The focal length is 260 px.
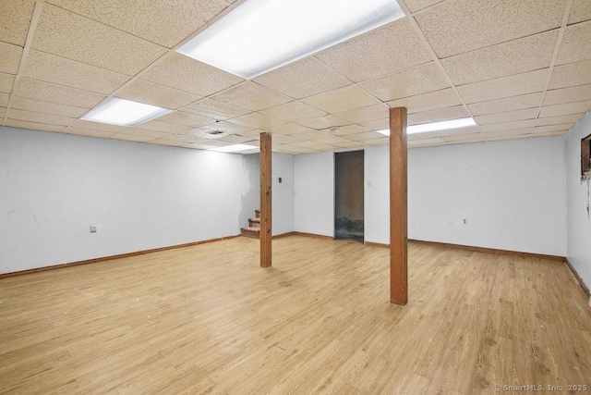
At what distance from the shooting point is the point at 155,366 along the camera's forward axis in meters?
2.10

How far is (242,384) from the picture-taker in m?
1.89

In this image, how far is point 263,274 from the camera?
4.37 m

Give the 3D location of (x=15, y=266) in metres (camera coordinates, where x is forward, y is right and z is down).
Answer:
(4.36, -4.63, 1.15)

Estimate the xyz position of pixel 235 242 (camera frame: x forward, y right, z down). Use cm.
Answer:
(689, -158, 118)

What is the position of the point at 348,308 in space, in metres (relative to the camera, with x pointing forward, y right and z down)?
(3.10, 0.62, 1.30)

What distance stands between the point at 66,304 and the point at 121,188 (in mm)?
2810

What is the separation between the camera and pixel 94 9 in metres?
1.48

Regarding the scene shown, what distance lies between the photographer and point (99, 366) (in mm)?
2107

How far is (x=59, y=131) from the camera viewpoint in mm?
4664

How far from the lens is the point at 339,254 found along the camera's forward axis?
18.6ft

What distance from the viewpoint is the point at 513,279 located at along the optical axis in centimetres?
405

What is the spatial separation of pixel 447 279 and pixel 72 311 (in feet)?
16.6

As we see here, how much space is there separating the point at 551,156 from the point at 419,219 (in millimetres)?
2713

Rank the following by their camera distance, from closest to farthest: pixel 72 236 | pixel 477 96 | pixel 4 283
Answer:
pixel 477 96, pixel 4 283, pixel 72 236

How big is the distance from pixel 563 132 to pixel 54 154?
9.13m

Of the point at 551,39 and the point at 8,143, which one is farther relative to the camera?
the point at 8,143

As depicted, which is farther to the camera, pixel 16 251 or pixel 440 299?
pixel 16 251

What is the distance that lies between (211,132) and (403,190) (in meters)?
3.38

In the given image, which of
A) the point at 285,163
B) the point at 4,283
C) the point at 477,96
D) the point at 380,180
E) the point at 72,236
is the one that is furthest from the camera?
the point at 285,163

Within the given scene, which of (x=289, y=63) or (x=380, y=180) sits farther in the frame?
(x=380, y=180)

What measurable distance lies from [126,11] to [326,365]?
2.74m

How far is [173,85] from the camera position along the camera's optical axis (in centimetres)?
257
